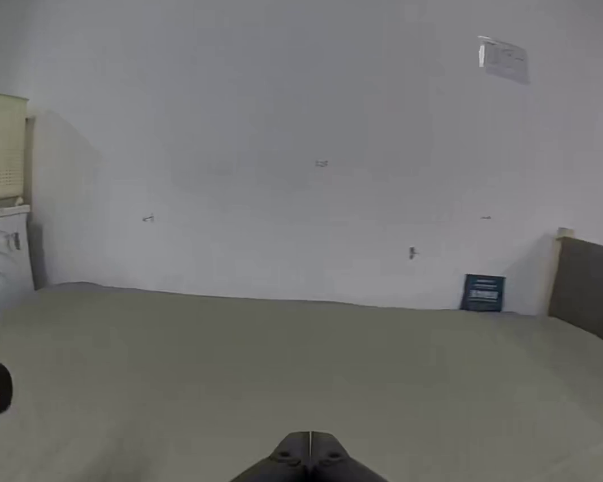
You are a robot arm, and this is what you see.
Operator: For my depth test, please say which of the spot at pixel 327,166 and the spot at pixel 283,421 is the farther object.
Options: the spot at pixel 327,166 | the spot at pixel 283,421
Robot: the spot at pixel 327,166
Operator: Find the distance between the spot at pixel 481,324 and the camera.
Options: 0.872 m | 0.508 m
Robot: 0.872 m
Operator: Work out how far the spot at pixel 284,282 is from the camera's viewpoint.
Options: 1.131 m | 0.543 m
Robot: 1.131 m
